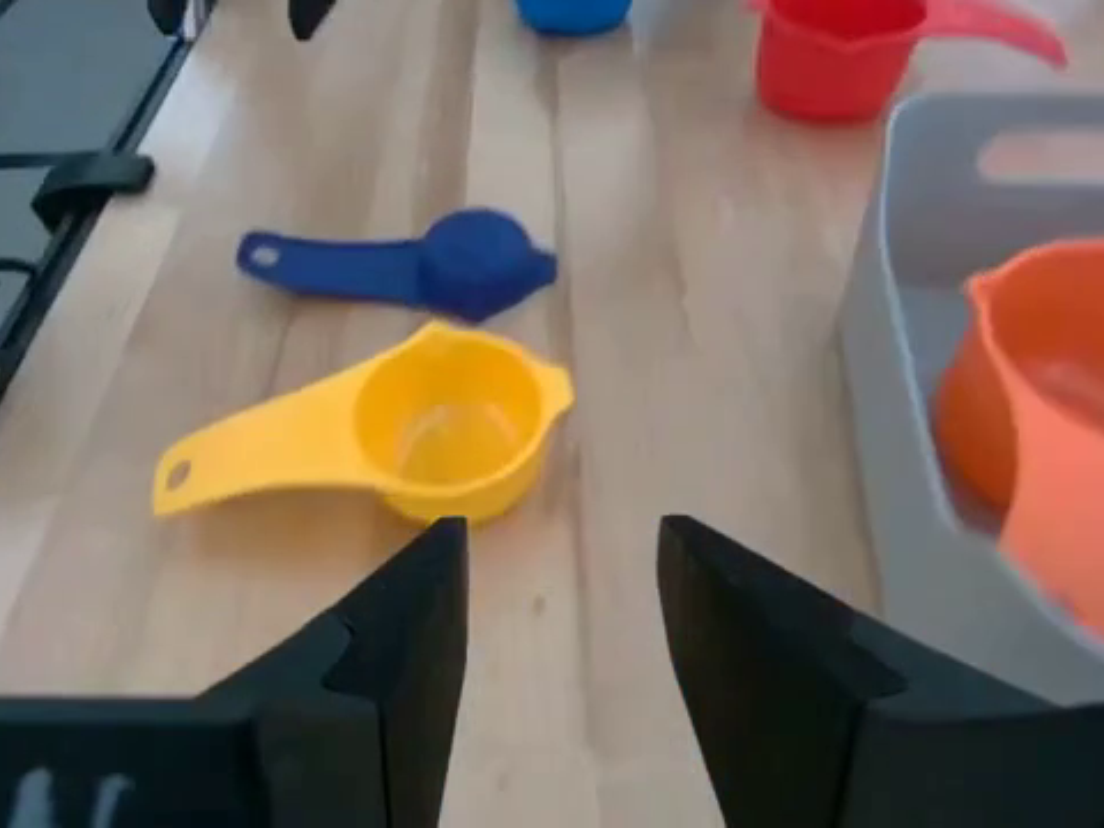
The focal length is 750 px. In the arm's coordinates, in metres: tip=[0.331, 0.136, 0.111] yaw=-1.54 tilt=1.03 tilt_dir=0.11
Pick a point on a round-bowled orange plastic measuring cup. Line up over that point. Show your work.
Round-bowled orange plastic measuring cup: pixel (1079, 389)
Spot straight below the gripper: (585, 754)
Error right in the image ≈ 0.173 m
Error up in the image ≈ 0.109 m
Image right, in the arm's axes = (cos(yaw), sin(yaw)) = (cos(-1.54), sin(-1.54)) = (0.031, -1.000)
Image up, in the arm's axes = (-sin(yaw), cos(yaw)) = (1.000, 0.031)
Move = error right × image right + error up × image up = 0.173 × (0.031, -1.000) + 0.109 × (1.000, 0.031) = (0.114, -0.170) m
New position = tip + move = (0.331, 0.136) + (0.114, -0.170) = (0.445, -0.034) m
Distance to move = √(0.114² + (-0.170)²) = 0.205 m
Lined up already (within 0.02 m)? 0.205 ≥ 0.02, so no
